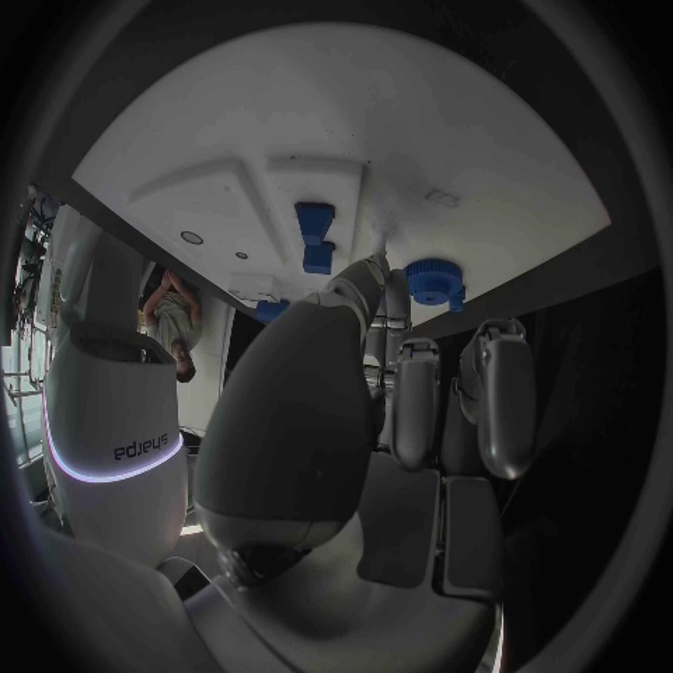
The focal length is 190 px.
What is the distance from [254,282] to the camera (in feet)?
0.740

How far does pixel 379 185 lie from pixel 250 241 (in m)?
0.109

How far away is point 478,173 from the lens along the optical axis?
64mm

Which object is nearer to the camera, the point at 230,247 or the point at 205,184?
the point at 205,184

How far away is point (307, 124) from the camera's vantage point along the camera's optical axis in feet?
0.199

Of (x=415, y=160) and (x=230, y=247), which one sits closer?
(x=415, y=160)

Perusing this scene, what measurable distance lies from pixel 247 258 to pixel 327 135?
0.137 m

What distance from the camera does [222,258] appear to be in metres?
0.172

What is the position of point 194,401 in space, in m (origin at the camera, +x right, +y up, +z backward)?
(-1.563, -0.563, -1.663)

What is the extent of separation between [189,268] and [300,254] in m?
0.205

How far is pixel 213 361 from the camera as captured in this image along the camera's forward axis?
167.7cm

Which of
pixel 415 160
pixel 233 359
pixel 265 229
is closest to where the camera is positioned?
pixel 415 160

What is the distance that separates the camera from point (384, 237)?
0.123 meters

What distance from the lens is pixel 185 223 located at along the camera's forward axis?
0.362ft

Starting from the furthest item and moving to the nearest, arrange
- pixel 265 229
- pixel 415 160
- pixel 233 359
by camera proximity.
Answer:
1. pixel 233 359
2. pixel 265 229
3. pixel 415 160

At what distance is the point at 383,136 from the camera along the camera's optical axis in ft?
0.206

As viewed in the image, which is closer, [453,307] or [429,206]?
[429,206]

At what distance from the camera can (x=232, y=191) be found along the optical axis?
0.087 meters

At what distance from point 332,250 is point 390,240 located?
0.142 ft

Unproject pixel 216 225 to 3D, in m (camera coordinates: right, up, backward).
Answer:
(-0.091, 0.067, -0.116)

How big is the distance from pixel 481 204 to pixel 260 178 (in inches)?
4.95

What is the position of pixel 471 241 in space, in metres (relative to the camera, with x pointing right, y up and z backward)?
(0.095, 0.054, -0.109)

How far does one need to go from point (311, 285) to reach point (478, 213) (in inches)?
7.51
